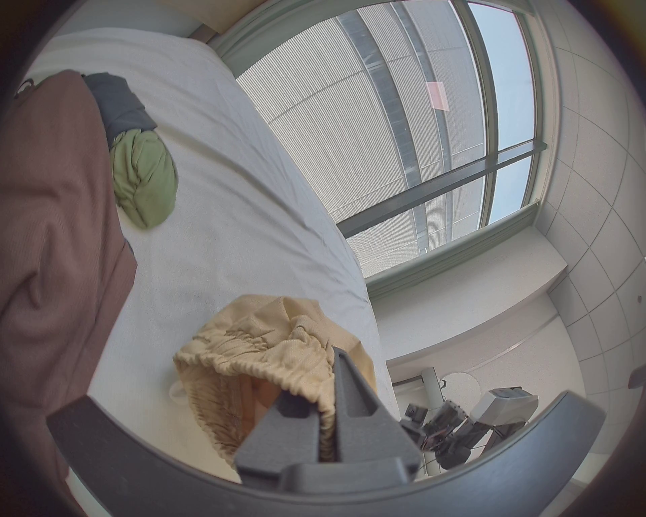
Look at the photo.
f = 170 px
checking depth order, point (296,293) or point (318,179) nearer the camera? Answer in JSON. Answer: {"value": "point (296,293)"}
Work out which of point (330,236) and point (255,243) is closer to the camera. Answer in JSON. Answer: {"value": "point (255,243)"}
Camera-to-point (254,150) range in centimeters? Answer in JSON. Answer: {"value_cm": 49.9}
